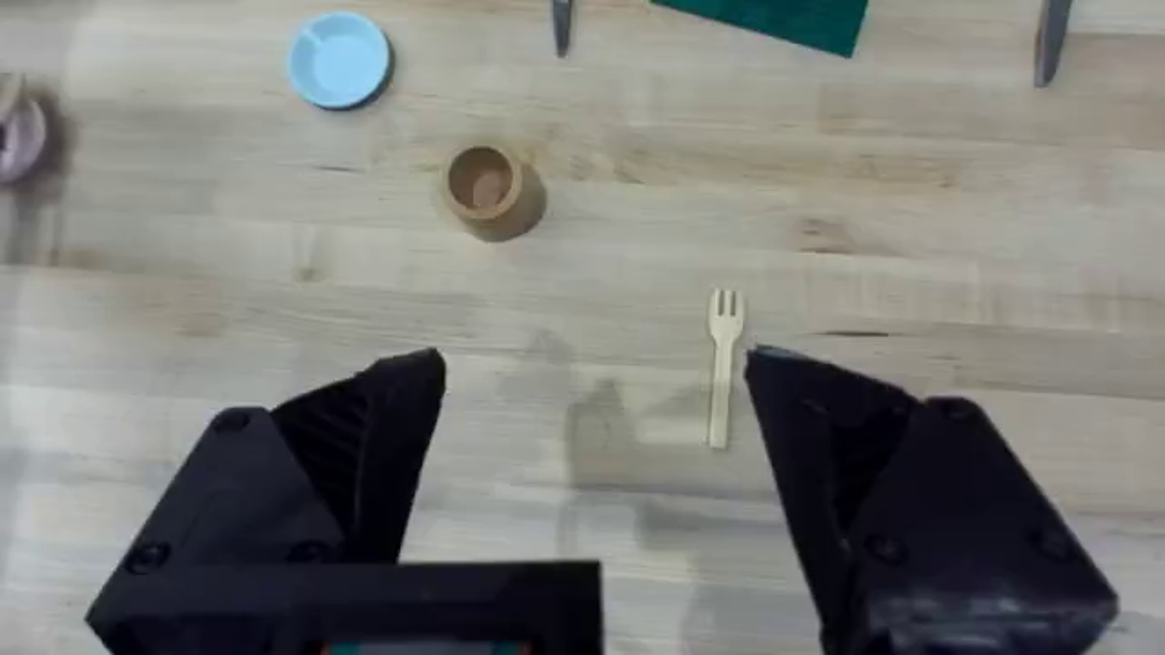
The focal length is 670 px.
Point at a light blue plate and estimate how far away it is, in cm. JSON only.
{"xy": [341, 53], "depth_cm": 52.1}
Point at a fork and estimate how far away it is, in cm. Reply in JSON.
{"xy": [725, 308], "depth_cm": 48.0}
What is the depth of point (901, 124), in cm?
49.7
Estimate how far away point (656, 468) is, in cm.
46.8
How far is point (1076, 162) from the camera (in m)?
0.49
